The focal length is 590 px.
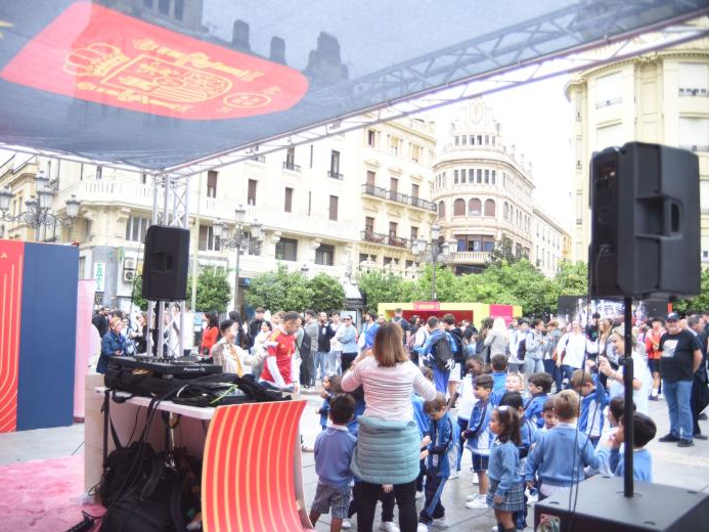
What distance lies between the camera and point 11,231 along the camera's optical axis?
38099 mm

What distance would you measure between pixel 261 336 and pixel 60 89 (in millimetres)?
5426

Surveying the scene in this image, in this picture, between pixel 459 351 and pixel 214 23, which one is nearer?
pixel 214 23

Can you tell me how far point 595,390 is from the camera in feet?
20.6

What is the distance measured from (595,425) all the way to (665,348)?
2441 millimetres

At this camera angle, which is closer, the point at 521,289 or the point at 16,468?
the point at 16,468

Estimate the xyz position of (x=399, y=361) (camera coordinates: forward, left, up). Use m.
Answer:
(4.17, -0.32, -0.67)

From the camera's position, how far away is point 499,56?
5.66m

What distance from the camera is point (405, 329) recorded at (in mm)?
17014

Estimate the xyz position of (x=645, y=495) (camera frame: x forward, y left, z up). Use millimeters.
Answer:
(3100, -1507, -1192)

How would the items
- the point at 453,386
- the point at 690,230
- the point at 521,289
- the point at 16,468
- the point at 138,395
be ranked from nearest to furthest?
the point at 690,230 < the point at 138,395 < the point at 16,468 < the point at 453,386 < the point at 521,289

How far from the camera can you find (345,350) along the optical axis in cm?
1445

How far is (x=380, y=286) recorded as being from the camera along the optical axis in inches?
1332

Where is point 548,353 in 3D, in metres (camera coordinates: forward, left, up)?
(14.23, -4.64, -2.09)

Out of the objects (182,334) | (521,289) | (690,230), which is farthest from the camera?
(521,289)

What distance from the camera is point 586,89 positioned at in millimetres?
39255

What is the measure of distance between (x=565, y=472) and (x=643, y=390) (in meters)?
3.11

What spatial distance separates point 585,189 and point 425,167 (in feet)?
40.7

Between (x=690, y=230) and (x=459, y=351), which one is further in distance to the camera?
(x=459, y=351)

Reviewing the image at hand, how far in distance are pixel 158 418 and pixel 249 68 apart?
3.45m

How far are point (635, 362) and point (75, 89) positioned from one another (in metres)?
6.77

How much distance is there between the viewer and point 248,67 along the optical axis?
19.2ft

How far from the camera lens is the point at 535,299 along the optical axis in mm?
32907
